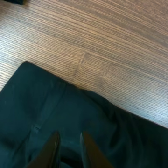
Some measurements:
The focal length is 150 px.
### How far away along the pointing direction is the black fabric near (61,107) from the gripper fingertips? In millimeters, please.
94

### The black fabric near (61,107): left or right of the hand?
left

